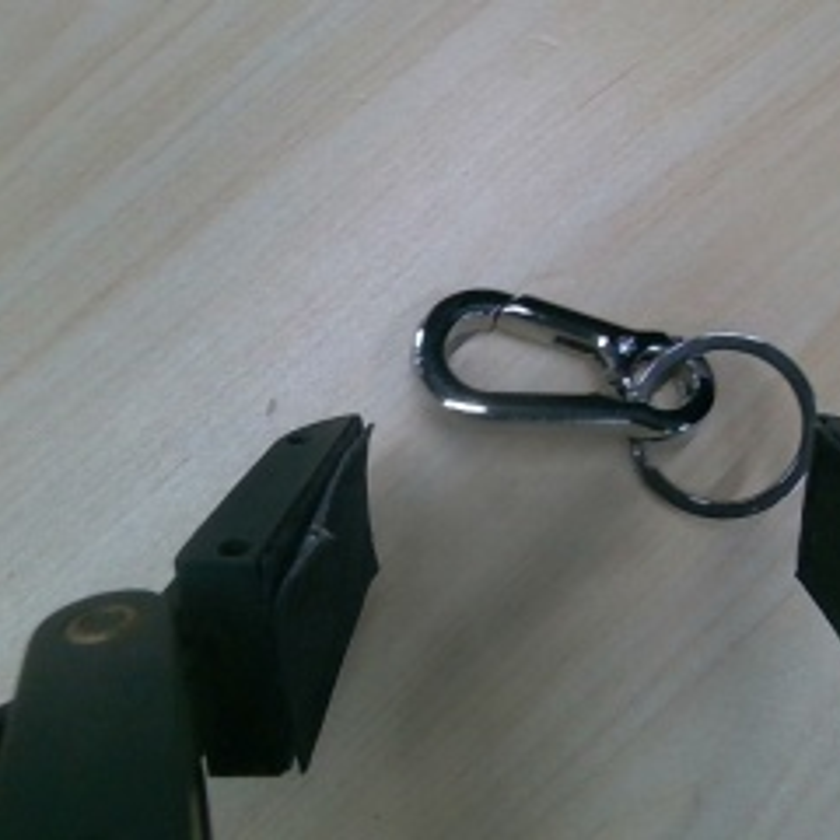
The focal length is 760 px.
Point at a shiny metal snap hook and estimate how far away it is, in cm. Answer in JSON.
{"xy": [481, 309], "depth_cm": 12.2}
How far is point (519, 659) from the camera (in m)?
0.123
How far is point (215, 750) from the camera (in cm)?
6.9
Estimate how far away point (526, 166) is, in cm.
13.1
